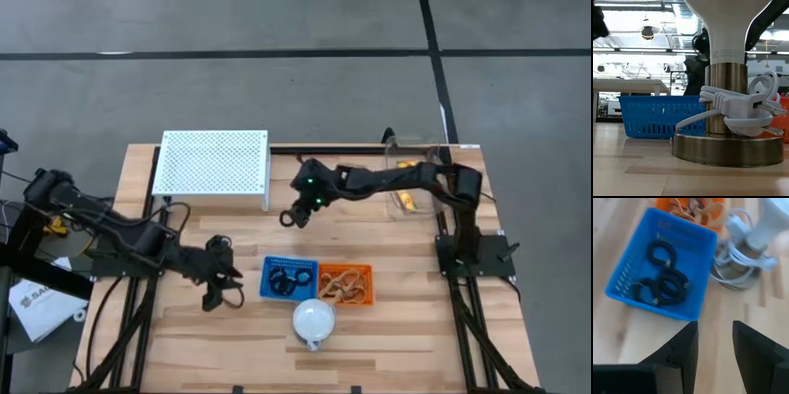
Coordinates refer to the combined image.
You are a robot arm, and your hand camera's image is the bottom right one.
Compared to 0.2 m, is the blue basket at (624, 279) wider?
nope

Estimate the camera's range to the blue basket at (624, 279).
The camera is 0.236 m from the blue basket at (624, 279).

